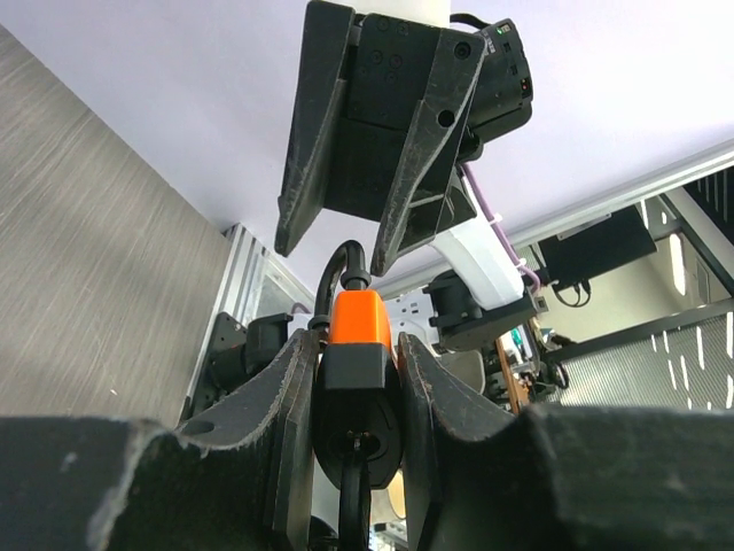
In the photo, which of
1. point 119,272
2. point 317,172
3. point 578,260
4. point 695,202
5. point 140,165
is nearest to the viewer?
point 317,172

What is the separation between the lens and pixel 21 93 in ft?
1.803

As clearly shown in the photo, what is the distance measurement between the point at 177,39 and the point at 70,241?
31.3 cm

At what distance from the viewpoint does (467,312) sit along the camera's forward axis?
1.739ft

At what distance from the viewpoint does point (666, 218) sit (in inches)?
168.58

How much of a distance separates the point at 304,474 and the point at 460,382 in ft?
0.125

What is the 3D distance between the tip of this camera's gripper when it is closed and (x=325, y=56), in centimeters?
12.8

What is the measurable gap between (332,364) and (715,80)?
83.6 cm

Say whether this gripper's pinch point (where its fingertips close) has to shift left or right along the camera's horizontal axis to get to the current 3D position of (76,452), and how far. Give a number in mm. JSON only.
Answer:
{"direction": "left", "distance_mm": 18}

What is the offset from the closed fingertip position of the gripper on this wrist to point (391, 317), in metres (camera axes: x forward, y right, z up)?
(0.419, 0.033, -0.031)

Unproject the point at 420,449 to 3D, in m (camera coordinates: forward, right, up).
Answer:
(0.076, 0.009, -0.029)

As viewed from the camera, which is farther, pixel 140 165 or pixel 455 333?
pixel 140 165

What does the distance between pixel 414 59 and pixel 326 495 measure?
76.7cm

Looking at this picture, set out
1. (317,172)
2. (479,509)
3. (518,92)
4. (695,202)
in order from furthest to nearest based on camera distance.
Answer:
1. (695,202)
2. (518,92)
3. (317,172)
4. (479,509)

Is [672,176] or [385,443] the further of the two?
[672,176]

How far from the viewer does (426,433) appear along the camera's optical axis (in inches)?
2.77

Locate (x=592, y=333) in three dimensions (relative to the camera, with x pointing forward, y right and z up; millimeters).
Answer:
(4315, 2161, -535)

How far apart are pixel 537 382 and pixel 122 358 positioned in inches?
136.34

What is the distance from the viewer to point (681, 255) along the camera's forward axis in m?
4.304

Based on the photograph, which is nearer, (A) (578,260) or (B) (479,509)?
(B) (479,509)

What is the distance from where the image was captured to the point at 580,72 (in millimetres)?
658

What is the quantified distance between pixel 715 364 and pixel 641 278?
961 millimetres

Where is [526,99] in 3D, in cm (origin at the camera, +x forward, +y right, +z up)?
(29.1, 10.3, 11.6)

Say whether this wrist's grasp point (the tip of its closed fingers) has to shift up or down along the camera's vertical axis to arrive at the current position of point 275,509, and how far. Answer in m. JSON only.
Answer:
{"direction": "down", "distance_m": 0.017}

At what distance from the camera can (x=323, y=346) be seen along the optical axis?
14.1 cm

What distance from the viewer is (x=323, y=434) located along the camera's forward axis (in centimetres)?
11.9

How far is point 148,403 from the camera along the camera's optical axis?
1.806 feet
